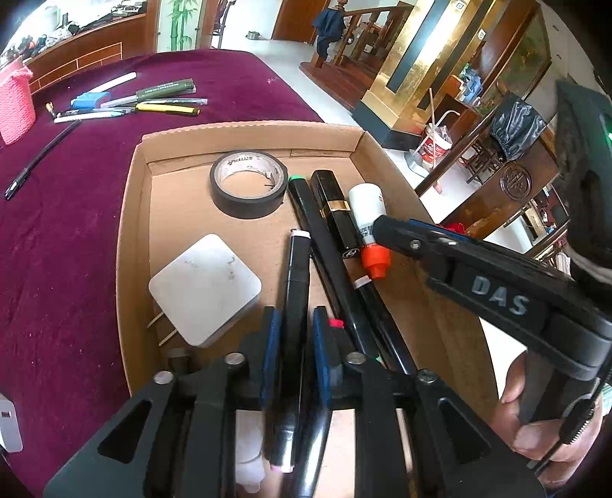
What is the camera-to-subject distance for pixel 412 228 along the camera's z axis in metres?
0.113

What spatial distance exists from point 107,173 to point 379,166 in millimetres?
256

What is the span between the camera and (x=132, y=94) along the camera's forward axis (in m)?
0.226

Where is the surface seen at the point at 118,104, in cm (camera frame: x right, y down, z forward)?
(-23.5, -19.7, 20.1)

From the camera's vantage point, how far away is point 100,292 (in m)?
0.118

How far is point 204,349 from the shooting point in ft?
0.389

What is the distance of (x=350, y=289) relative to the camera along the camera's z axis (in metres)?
0.143

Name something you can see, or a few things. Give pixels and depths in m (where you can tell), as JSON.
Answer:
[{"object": "table", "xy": [57, 249]}, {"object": "cardboard box", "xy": [129, 238], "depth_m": 0.114}, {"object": "gold band", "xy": [332, 207]}, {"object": "pink-tipped marker", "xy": [296, 276], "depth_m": 0.135}]

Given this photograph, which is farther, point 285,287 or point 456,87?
point 456,87

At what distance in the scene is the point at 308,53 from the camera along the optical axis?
3008 mm

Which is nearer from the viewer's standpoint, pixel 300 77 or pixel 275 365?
pixel 275 365

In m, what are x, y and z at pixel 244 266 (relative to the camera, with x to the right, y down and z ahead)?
(-0.026, 0.008, 0.124)

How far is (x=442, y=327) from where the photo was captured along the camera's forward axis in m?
0.156

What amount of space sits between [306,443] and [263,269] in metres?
0.107

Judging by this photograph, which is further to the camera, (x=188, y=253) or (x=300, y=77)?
(x=300, y=77)

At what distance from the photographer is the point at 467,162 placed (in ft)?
7.489

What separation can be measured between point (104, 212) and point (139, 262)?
74mm

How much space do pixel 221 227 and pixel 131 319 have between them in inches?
3.48
